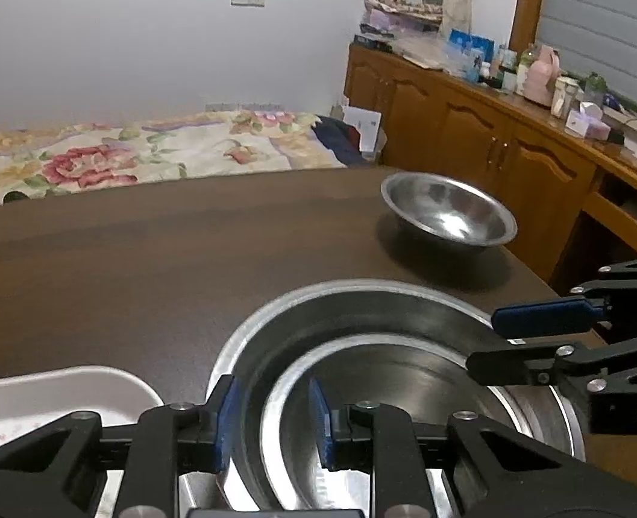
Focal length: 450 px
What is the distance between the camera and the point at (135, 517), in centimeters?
about 5.6 cm
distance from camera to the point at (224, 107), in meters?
about 2.172 m
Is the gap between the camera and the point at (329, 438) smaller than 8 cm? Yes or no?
no
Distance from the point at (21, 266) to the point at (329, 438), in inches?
about 12.0 in
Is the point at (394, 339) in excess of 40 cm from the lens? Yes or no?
no
